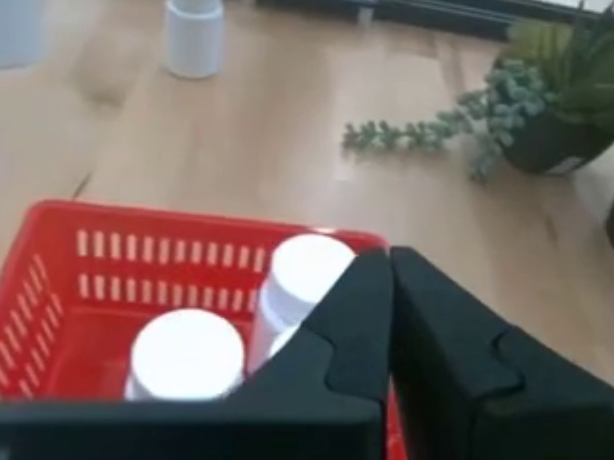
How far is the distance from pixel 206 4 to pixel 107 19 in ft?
0.400

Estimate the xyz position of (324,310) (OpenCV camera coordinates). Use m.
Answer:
(0.002, 0.010, 0.081)

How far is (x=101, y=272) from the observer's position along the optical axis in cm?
28.4

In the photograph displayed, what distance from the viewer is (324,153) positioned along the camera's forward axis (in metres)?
0.413

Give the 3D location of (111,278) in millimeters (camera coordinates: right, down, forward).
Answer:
(-89, 22, 287)

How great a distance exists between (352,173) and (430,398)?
0.329 meters

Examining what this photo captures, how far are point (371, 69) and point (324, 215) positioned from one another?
0.188 meters

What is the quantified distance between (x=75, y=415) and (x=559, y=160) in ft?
1.390

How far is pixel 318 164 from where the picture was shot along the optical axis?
0.403 meters

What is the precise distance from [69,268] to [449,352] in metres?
0.243

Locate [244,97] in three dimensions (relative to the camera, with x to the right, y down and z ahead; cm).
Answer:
(-4.5, -9.6, 44.3)

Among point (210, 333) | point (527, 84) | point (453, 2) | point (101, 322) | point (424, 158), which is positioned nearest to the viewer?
point (210, 333)

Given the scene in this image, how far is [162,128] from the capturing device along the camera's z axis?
1.326 ft

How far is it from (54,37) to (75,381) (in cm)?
29.9

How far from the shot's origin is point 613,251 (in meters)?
0.389

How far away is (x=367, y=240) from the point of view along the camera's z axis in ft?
0.916

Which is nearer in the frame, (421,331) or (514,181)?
(421,331)

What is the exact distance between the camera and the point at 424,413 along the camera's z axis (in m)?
0.083

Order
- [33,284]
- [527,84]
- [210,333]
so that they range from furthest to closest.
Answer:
[527,84], [33,284], [210,333]

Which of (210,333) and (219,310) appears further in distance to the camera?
(219,310)

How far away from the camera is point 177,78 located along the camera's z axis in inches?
17.61

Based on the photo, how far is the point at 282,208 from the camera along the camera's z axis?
36.8 centimetres

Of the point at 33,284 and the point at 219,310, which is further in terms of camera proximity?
the point at 219,310
